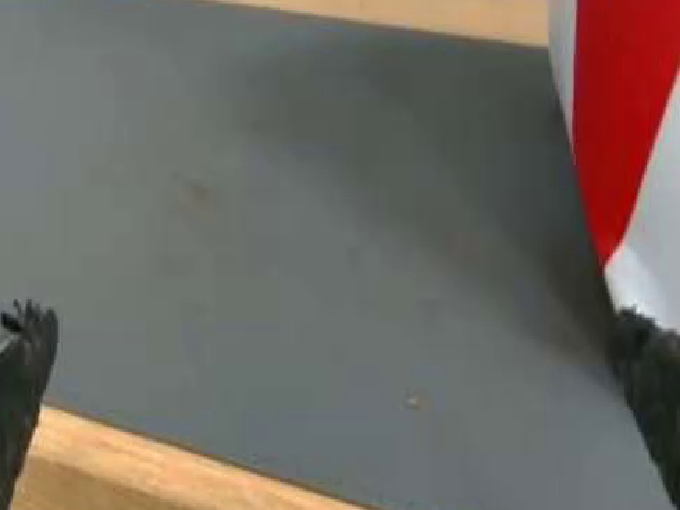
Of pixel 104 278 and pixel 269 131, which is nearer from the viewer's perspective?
pixel 104 278

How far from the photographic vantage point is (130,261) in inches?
11.04

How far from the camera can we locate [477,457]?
213 millimetres

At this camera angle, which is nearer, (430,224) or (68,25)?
(430,224)

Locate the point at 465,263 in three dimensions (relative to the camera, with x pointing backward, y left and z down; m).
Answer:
(-0.299, -0.053, 0.003)

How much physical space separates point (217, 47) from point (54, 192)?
199 millimetres

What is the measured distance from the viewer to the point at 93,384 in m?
0.225

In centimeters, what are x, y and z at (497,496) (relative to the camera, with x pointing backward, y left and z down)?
(-20.2, -4.6, 5.4)

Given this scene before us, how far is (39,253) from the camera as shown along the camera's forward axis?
0.280m

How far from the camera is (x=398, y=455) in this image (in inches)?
8.30

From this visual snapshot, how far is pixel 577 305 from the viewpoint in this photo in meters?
0.281

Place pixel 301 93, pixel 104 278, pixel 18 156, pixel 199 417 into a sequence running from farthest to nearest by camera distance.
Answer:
pixel 301 93 > pixel 18 156 > pixel 104 278 > pixel 199 417

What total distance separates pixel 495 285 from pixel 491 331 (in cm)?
2.9

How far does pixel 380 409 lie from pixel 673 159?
107 mm

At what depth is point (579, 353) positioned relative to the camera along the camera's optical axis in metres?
0.257

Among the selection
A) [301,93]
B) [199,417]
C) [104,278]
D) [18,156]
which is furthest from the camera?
[301,93]

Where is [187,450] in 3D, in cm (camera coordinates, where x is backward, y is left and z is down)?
(-20.6, 4.8, 4.6)

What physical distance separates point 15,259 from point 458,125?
25.2 cm

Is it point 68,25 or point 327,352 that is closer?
point 327,352

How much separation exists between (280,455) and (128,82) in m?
0.284

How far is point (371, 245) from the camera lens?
304mm

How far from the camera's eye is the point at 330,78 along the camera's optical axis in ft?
1.502

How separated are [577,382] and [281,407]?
0.343 ft
